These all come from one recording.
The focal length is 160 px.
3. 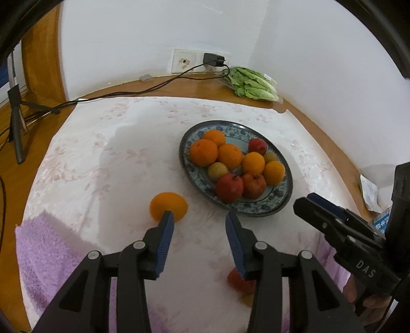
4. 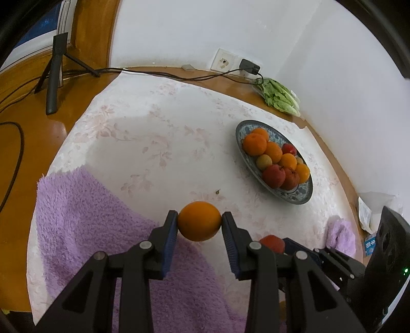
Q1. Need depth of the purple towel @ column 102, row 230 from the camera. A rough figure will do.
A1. 10 centimeters

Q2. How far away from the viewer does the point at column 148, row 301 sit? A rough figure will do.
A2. 5 centimeters

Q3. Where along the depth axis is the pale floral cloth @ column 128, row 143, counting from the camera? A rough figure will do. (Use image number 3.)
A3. 21 centimeters

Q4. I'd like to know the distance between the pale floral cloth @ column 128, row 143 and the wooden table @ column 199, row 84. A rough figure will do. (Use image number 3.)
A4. 32 centimeters

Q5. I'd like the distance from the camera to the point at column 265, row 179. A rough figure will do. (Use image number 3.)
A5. 20 centimeters

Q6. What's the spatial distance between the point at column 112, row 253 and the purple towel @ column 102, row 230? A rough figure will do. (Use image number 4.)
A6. 2 centimeters

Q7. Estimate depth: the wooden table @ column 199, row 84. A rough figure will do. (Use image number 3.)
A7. 42 centimeters

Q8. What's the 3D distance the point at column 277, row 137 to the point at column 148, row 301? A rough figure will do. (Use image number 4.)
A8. 33 centimeters

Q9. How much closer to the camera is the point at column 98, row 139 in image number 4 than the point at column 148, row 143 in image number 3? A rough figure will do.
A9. 6 centimeters

